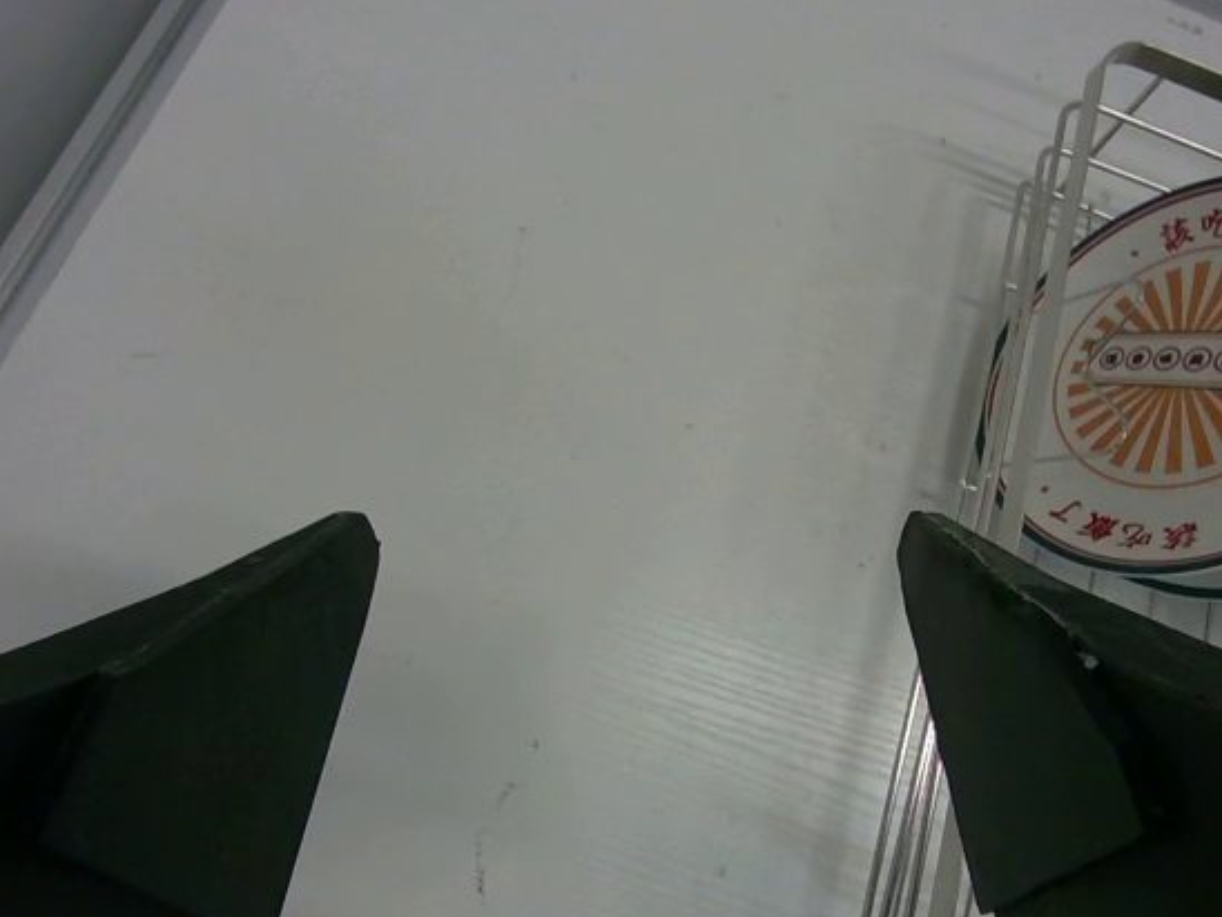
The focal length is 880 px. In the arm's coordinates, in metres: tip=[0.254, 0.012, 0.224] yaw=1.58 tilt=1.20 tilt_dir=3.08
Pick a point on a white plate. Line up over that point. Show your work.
White plate: pixel (1207, 367)
Where the gripper would land: (557, 642)
Error right in the picture ≈ 0.245 m
Error up in the picture ≈ 0.099 m
Picture right, in the arm's axes = (cos(yaw), sin(yaw)) = (cos(1.58), sin(1.58)) = (-0.009, 1.000)
Picture up, in the arm's axes = (-sin(yaw), cos(yaw)) = (-1.000, -0.009)
Move = error right × picture right + error up × picture up = 0.245 × (-0.009, 1.000) + 0.099 × (-1.000, -0.009) = (-0.101, 0.244) m
New position = tip + move = (0.254, 0.012) + (-0.101, 0.244) = (0.153, 0.256) m
Distance to move = √((-0.101)² + 0.244²) = 0.264 m
Already lined up (within 0.02 m)? 0.264 ≥ 0.02, so no
